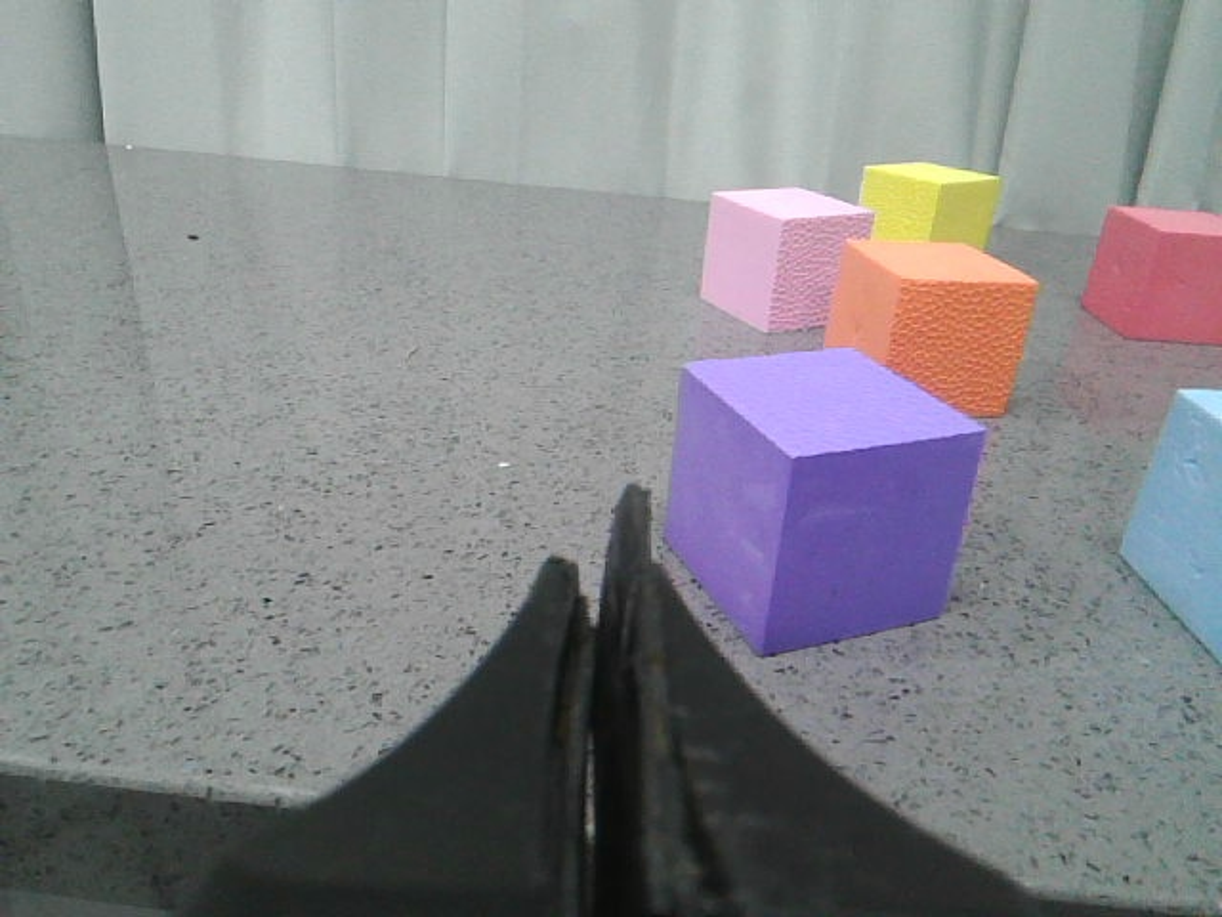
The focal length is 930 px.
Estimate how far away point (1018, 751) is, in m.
0.220
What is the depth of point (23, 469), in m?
0.305
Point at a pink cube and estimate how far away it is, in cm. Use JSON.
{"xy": [774, 243], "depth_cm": 46.2}
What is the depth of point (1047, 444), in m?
0.381
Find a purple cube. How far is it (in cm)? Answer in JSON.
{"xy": [825, 476], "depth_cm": 22.7}
